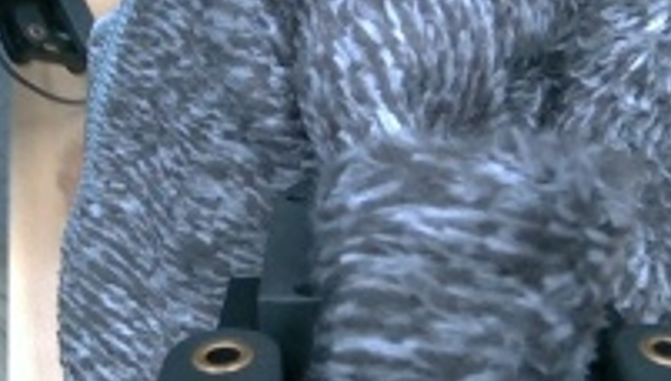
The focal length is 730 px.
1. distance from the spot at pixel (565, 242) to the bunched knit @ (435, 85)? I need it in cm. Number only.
3.0
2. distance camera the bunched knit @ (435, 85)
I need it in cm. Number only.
9.5
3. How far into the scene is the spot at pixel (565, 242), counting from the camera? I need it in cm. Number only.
7.4
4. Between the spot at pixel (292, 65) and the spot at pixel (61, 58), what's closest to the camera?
spot at pixel (292, 65)
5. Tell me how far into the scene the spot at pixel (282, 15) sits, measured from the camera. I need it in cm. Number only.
10.9
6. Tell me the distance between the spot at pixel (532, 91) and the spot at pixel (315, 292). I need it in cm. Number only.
5.1
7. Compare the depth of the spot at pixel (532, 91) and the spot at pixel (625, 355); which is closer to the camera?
spot at pixel (625, 355)
